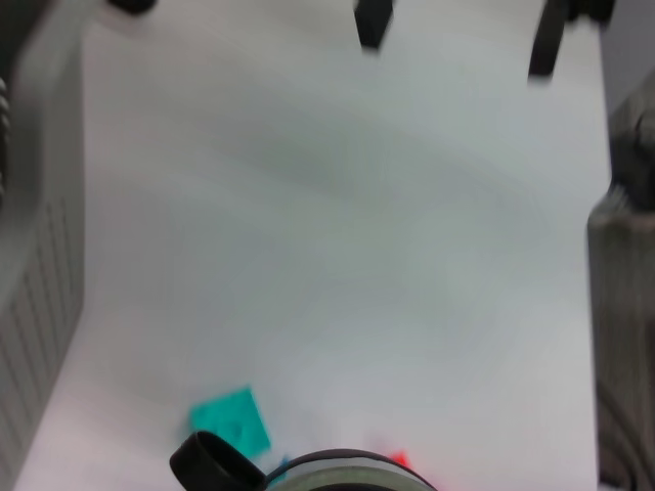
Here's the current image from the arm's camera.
### Checking: how far is the surface at x=33, y=93 from the surface at x=131, y=365?
19.1 cm.

### Say the depth of the surface at x=69, y=428.
28.8 cm.

### The surface at x=131, y=365 vs the surface at x=33, y=93, which is nearer the lens?
The surface at x=33, y=93.

### Find the distance between the surface at x=378, y=224 and the camera.
39.5 cm.

### Could you figure out which of the surface at x=22, y=316 and the surface at x=189, y=101 is farther away?
The surface at x=189, y=101.

### Camera-to-surface at x=417, y=337 range?
36.1 cm.

